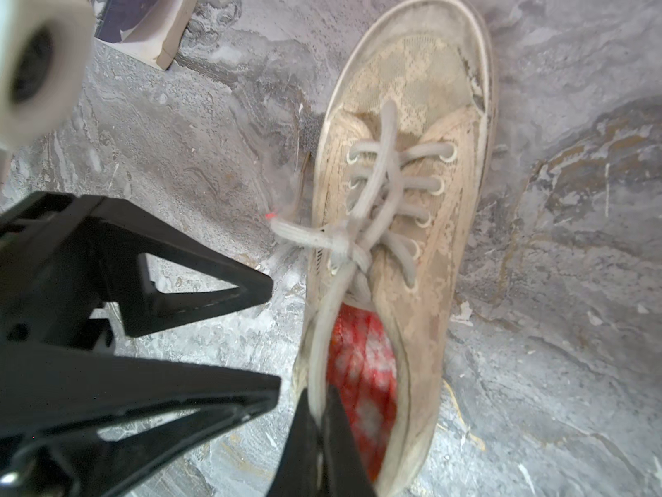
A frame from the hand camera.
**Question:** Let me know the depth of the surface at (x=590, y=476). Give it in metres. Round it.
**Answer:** 0.15m

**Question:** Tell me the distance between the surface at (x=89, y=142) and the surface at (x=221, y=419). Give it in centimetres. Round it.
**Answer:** 37cm

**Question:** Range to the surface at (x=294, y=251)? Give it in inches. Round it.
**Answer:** 8in

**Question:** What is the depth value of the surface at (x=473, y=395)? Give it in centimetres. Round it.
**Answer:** 17cm

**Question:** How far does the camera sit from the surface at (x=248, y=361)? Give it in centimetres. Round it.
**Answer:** 22cm

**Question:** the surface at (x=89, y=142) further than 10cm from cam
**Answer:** yes

